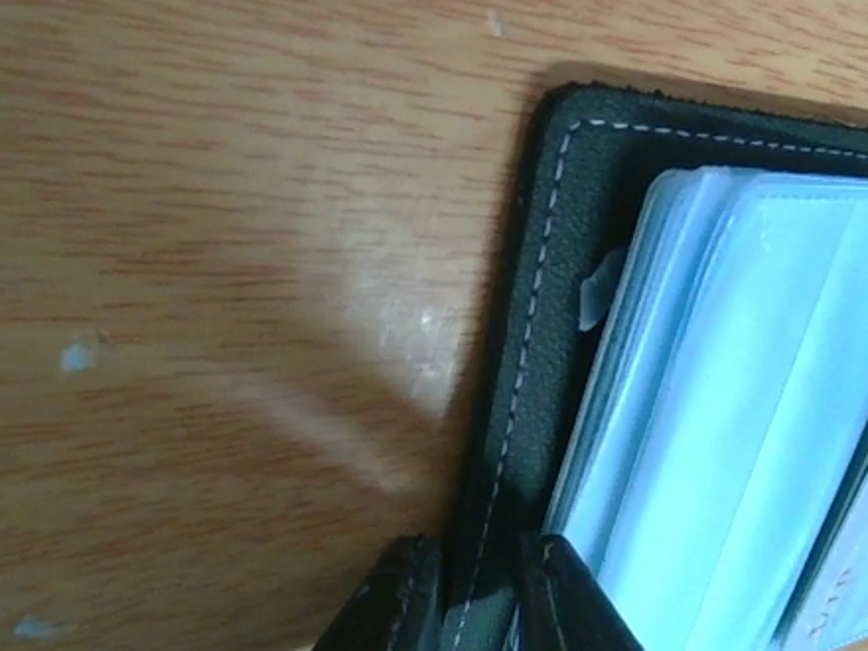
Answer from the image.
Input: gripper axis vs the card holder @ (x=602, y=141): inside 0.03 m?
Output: no
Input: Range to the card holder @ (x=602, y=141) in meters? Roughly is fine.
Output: 0.08 m
